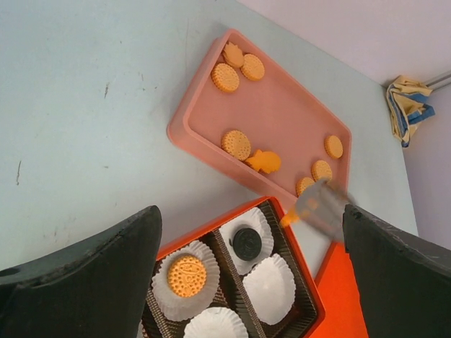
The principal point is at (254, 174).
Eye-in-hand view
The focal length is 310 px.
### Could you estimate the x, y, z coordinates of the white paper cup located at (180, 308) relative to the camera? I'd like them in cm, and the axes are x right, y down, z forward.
(-8.9, 15.9, 36.6)

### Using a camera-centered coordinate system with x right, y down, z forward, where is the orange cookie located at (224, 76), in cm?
(-4.7, -15.3, 48.2)

